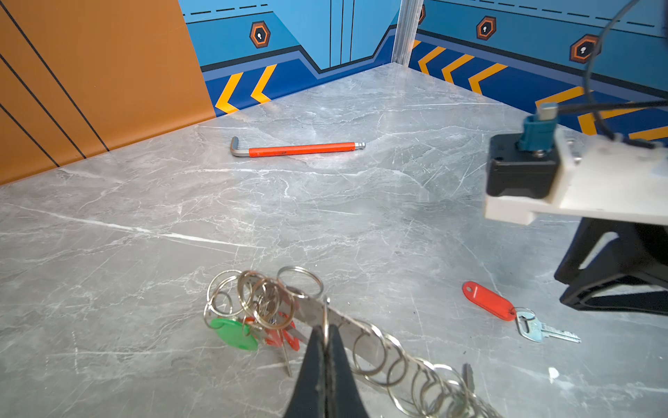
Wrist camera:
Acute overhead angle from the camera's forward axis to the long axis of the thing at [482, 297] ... 56°
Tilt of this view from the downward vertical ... 42°
